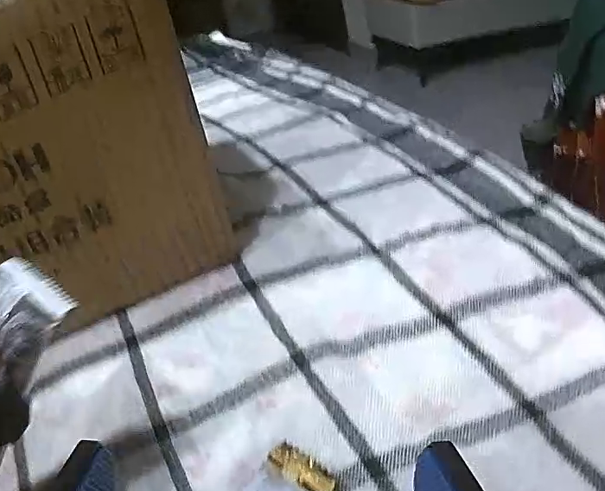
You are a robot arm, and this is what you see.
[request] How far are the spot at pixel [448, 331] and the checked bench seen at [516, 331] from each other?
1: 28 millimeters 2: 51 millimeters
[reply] 1
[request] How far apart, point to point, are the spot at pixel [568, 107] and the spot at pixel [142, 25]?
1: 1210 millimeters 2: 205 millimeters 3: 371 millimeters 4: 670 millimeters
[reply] 3
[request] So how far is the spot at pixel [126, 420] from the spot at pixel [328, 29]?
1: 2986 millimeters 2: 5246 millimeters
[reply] 1
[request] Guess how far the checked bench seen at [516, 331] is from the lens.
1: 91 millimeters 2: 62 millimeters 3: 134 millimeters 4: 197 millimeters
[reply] 4
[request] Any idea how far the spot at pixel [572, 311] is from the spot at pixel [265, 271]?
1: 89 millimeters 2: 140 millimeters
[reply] 2
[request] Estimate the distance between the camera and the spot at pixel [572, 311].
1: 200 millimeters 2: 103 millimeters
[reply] 1
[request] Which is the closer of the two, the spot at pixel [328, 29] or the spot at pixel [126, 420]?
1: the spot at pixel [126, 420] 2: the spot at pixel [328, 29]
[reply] 1
